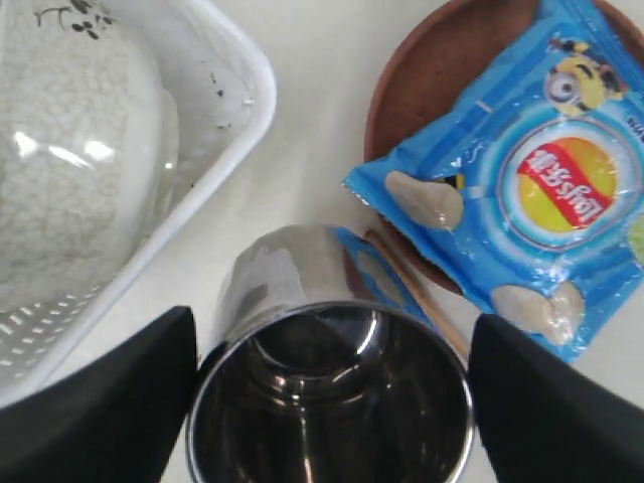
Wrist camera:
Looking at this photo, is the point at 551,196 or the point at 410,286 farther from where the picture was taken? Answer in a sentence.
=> Between the point at 551,196 and the point at 410,286, the object deeper in the scene is the point at 410,286.
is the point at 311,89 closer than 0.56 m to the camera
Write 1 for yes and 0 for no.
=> 1
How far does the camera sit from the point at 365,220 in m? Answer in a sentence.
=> The point at 365,220 is at a depth of 0.253 m.
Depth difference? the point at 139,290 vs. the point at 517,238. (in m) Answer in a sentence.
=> Relative to the point at 517,238, the point at 139,290 is further back by 0.045 m.
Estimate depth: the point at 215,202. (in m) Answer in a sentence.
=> The distance between the lens and the point at 215,202 is 0.246 m.
